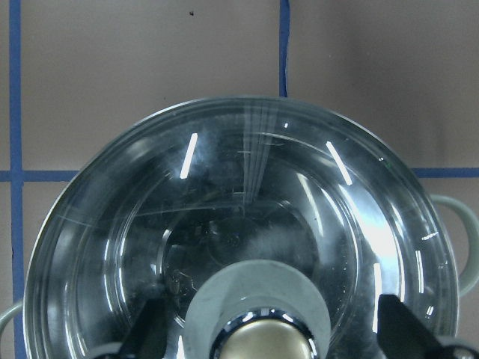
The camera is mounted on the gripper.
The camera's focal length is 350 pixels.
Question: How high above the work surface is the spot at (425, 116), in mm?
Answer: ~0 mm

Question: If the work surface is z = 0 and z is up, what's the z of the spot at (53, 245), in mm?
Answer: ~136 mm

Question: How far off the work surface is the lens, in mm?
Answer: ~331 mm

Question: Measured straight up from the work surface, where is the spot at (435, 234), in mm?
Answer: ~137 mm

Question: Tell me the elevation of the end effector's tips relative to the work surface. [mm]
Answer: ~174 mm

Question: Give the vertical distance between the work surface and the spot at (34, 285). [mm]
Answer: ~139 mm

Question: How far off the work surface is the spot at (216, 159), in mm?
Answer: ~114 mm

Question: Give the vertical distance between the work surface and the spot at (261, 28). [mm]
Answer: ~0 mm

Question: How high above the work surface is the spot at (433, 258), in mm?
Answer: ~137 mm

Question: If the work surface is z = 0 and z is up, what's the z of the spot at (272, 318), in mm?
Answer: ~191 mm

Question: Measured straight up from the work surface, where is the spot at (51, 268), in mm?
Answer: ~137 mm

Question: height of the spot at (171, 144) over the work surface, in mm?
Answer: ~125 mm

